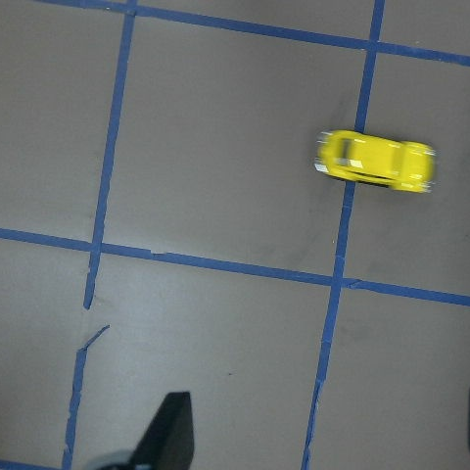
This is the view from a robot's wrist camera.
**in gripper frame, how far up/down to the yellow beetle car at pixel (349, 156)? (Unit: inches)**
up: 4.3

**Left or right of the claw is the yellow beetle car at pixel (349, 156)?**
right

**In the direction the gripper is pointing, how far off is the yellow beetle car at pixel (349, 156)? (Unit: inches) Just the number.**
11.4

